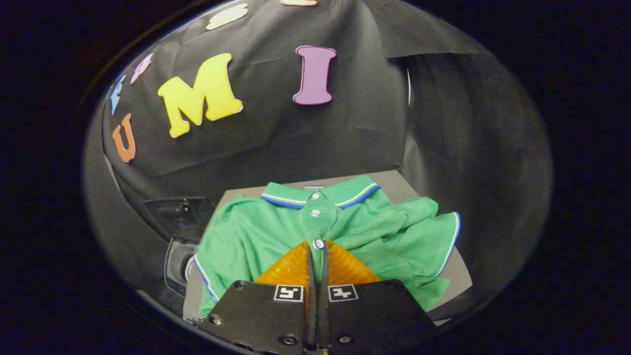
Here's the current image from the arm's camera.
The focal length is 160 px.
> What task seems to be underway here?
Handling or folding a shirt
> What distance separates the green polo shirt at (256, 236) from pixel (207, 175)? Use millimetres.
659 millimetres
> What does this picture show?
A gripper with orange fingers is at the front of a green polo shirt lying on a gray surface, with colorful letters on a black backdrop behind it.
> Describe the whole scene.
A short-sleeved green shirt with white and blue trim lies on a gray surface, and a black gripper with orange fingers reaches toward its buttoned front. Behind it hangs dark, wrinkled fabric with colorful letters, including a yellow M and a purple I. The view is rounded by a wide-angle lens with black edges.
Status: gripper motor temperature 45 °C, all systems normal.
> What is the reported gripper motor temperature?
45 °C
